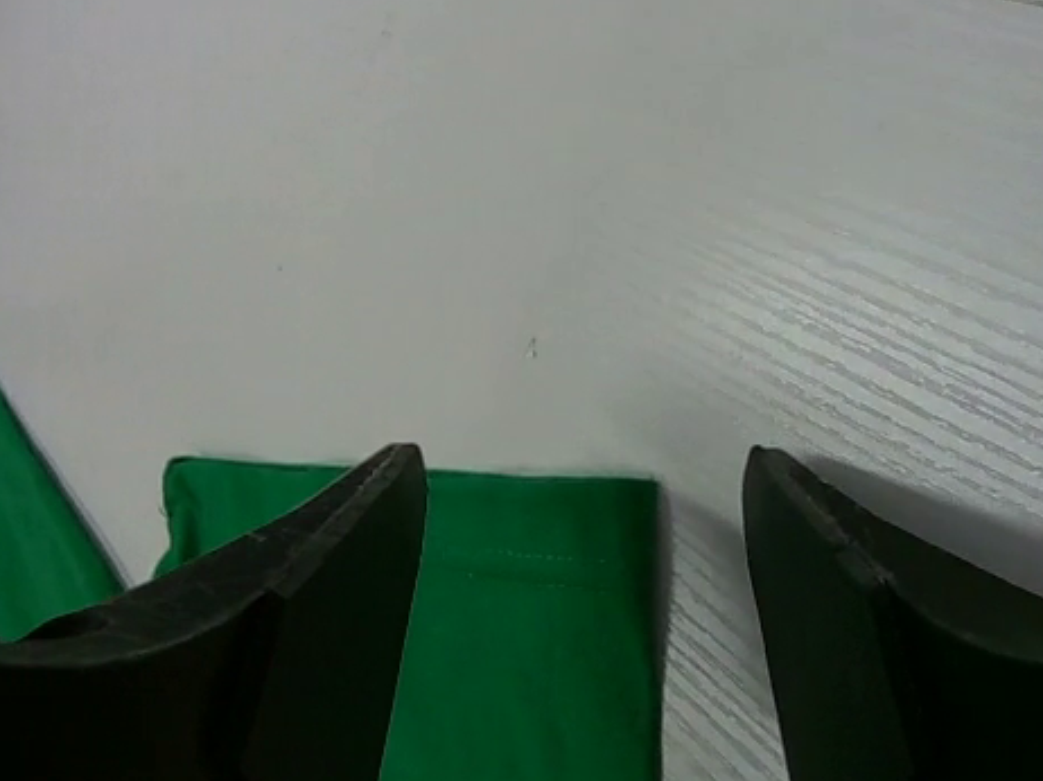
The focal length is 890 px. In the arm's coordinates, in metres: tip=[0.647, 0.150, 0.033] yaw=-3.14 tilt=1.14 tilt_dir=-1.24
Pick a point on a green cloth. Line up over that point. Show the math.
Green cloth: pixel (522, 759)
Going straight down, the gripper lands at: (658, 467)
Error right in the image: about -0.032 m
Error up in the image: about -0.057 m
Image right, in the arm's axes = (cos(yaw), sin(yaw)) = (cos(-3.14), sin(-3.14)) = (-1.000, -0.002)
Image up, in the arm's axes = (-sin(yaw), cos(yaw)) = (0.002, -1.000)
Move = error right * image right + error up * image up = -0.032 * (-1.000, -0.002) + (-0.057) * (0.002, -1.000) = (0.032, 0.057) m
Target = tip + move = (0.647, 0.150) + (0.032, 0.057) = (0.679, 0.207) m
Distance to move = sqrt(0.032^2 + 0.057^2) = 0.065 m
Lined up before the move (within 0.02 m)? 0.065 >= 0.02, so no
